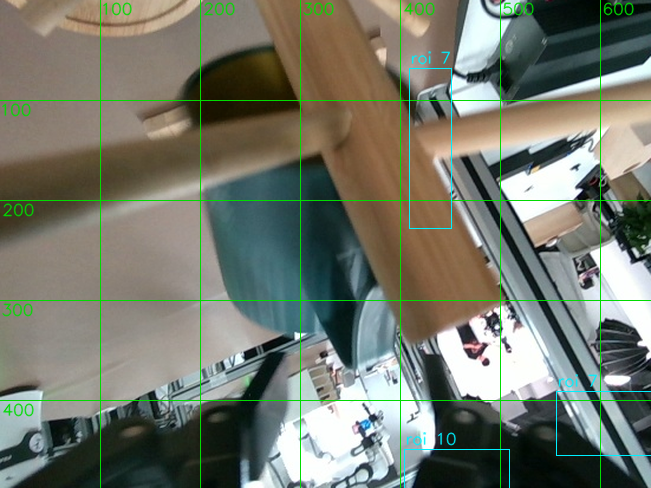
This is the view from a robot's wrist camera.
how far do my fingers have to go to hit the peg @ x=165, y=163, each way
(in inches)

Estimate: 0.9 inches left, 3.1 inches up and 3.5 inches back.

